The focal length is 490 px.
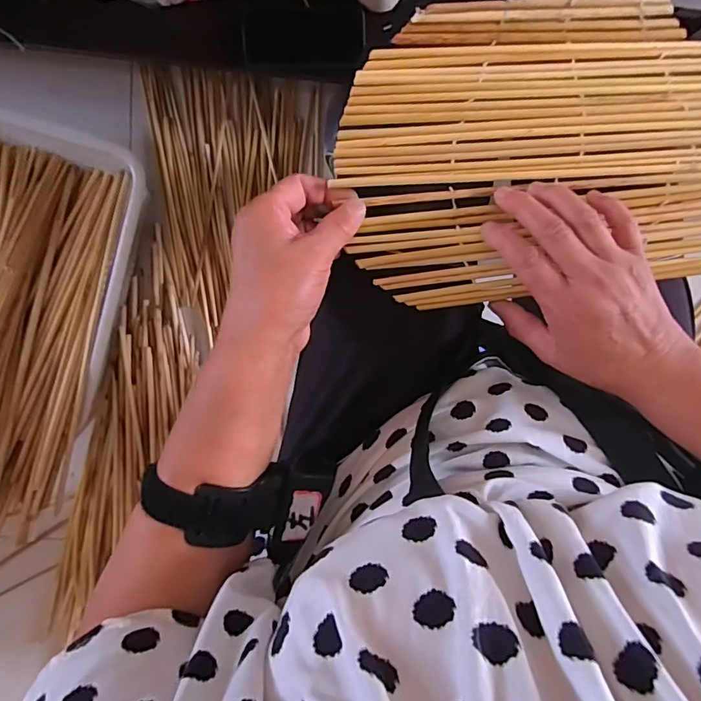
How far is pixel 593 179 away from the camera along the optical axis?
313mm

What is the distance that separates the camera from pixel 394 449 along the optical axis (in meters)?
0.345

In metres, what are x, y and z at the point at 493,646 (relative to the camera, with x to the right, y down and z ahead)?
(0.053, 0.106, 0.180)

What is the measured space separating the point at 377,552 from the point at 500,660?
0.252 feet

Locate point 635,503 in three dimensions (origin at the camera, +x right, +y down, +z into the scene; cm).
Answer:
(14.8, 7.8, 24.5)

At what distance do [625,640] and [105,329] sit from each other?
71.9cm

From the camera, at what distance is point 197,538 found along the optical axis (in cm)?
30.1

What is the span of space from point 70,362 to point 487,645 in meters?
0.700

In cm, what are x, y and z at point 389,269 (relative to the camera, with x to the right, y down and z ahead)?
(2.9, -5.8, 34.2)

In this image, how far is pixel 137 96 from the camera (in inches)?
30.81

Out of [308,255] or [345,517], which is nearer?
[308,255]

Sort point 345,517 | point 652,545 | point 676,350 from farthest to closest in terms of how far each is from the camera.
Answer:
point 345,517 > point 676,350 > point 652,545

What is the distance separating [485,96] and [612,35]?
98 millimetres

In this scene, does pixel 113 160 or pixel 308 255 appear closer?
pixel 308 255

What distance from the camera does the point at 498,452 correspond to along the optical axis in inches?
12.55

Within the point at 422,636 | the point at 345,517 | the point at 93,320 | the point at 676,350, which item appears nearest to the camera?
the point at 422,636

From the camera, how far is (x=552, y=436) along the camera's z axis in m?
0.313

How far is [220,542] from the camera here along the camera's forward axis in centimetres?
30.3

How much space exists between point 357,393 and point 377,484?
0.233 ft

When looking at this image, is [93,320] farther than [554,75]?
Yes

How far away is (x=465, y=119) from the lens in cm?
30.4

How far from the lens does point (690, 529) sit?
9.04 inches

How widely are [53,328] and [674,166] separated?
30.11 inches
